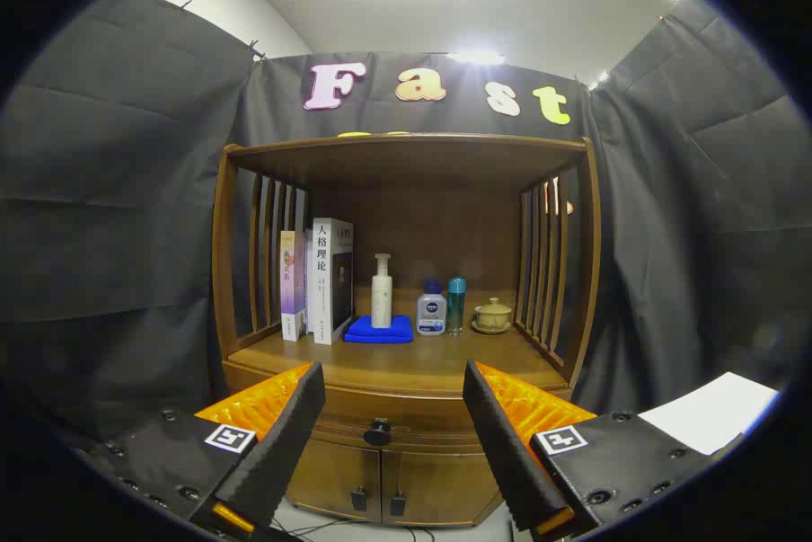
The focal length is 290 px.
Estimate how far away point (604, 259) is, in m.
0.920
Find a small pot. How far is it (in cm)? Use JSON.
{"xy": [492, 313], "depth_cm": 58.2}
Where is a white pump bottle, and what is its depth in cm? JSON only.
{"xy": [381, 281], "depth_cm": 61.4}
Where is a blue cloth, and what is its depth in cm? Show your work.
Pixel: (361, 333)
Edge pixels: (348, 329), (411, 329)
Span in the image = 411 − 348 = 63 px
Actual span ≈ 12.7 cm
Distance = focal length × actual span / span in the image = 290 × 12.7 / 63 = 58.5 cm
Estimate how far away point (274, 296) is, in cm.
56.2
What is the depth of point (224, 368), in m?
0.386
